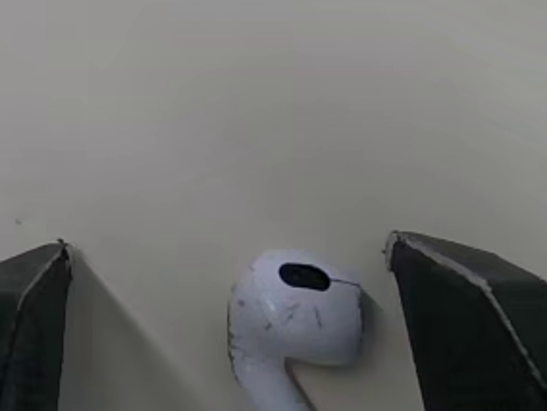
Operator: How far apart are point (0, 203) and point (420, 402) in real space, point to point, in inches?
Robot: 2.5 inches.
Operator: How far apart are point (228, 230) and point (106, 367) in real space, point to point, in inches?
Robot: 1.0 inches.
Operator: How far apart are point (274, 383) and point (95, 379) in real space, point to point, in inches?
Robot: 0.9 inches.
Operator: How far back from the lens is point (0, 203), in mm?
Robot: 103 millimeters.
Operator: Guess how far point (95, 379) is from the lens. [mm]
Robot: 98 millimeters.
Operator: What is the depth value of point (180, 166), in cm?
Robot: 10.5 centimeters.
